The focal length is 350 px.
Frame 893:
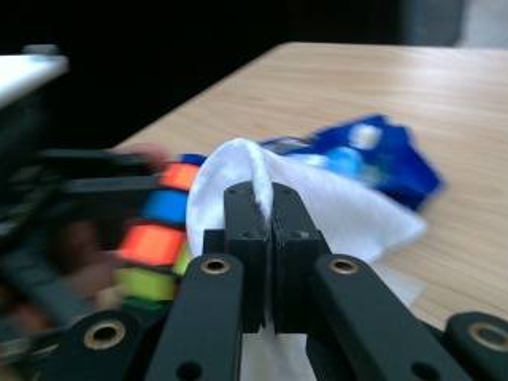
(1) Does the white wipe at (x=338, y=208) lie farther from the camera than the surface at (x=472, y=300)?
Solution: No.
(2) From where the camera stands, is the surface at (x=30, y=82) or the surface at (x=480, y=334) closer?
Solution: The surface at (x=480, y=334).
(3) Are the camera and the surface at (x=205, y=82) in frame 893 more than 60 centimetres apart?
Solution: Yes.
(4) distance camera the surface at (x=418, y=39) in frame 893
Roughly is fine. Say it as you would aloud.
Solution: One hundred forty-eight centimetres.
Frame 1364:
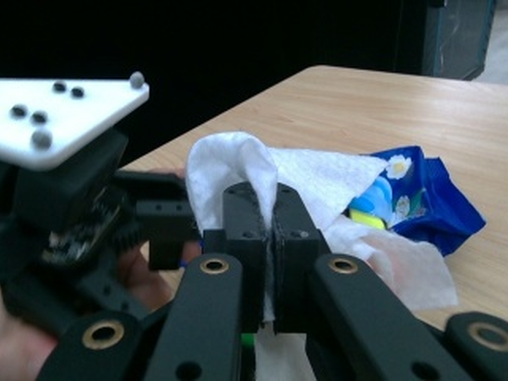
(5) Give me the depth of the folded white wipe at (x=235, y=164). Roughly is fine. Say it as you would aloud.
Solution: Eleven centimetres.
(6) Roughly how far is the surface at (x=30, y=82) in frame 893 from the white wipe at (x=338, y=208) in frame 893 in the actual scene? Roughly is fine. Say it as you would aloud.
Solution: Thirteen centimetres.
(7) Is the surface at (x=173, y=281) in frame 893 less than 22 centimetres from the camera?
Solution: Yes.
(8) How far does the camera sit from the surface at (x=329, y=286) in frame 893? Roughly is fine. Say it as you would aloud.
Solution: Six centimetres.
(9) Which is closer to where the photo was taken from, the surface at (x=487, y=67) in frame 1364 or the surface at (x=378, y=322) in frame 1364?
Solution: The surface at (x=378, y=322) in frame 1364.
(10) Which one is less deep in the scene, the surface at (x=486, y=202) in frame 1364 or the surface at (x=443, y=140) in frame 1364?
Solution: The surface at (x=486, y=202) in frame 1364.
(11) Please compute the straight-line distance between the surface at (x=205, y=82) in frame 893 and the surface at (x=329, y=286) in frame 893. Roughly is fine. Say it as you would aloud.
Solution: One hundred twenty-two centimetres.
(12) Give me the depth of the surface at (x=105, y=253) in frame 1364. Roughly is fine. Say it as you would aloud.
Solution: Fourteen centimetres.
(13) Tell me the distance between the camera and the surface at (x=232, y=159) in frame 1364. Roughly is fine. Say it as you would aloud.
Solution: Eleven centimetres.
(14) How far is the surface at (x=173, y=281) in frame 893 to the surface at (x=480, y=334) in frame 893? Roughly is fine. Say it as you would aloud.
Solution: Eight centimetres.
